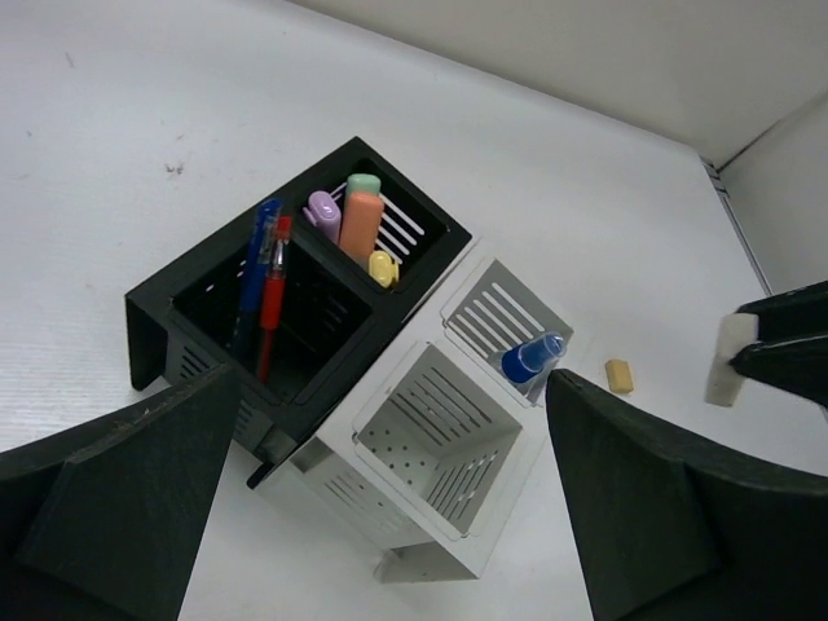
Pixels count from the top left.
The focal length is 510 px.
If a crop mistakenly cut the beige eraser out of the photo, which half was removed, left or right?
Answer: right
Would pushing the beige eraser toward the gripper mean moving it rightward in the camera's view?
Answer: no
